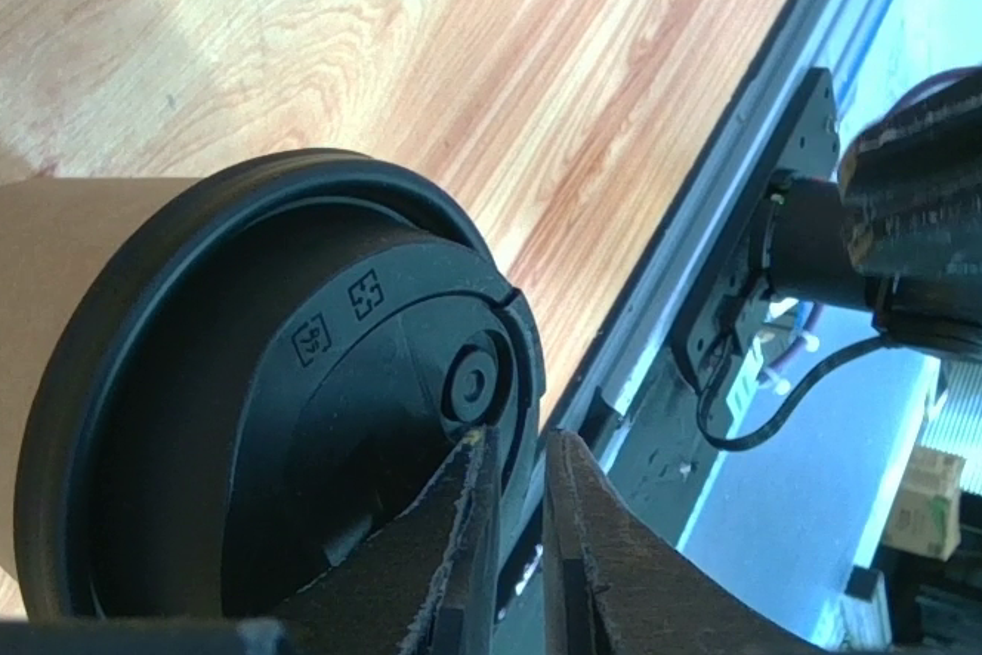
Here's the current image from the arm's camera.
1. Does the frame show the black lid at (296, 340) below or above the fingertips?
above
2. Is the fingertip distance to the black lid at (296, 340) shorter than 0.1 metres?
yes
